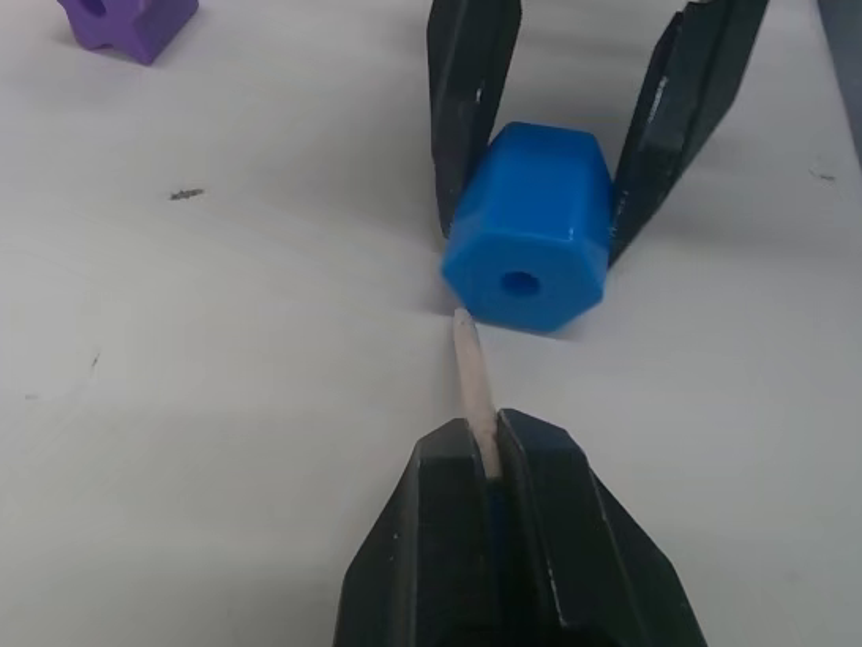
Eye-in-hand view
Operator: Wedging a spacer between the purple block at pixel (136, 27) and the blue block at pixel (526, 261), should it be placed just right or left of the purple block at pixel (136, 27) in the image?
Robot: right
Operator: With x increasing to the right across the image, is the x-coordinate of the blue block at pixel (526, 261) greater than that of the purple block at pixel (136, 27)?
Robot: yes
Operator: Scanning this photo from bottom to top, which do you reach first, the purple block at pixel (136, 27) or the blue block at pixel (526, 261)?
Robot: the blue block
